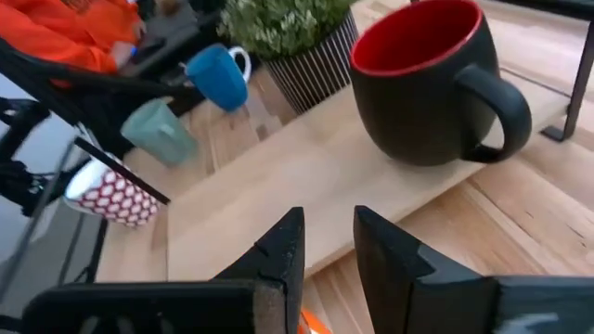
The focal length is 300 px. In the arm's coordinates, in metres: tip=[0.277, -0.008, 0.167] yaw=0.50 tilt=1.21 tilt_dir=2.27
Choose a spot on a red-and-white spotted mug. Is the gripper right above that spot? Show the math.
Red-and-white spotted mug: pixel (102, 194)
Spot straight below the gripper: below the picture
Gap right in the picture ~ -0.363 m
Gap up in the picture ~ 0.207 m
Picture right, in the arm's axes = (cos(yaw), sin(yaw)) = (cos(0.50), sin(0.50)) = (0.878, 0.479)
Picture up, in the arm's axes = (-sin(yaw), cos(yaw)) = (-0.479, 0.878)
Move = gap right * picture right + gap up * picture up = -0.363 * (0.878, 0.479) + 0.207 * (-0.479, 0.878) = (-0.418, 0.008) m
New position = tip + move = (0.277, -0.008) + (-0.418, 0.008) = (-0.141, 0.000) m
Length of the move = sqrt((-0.418)**2 + 0.008**2) = 0.418 m
Lined up (within 0.02 m)? 0.418 >= 0.02, so no
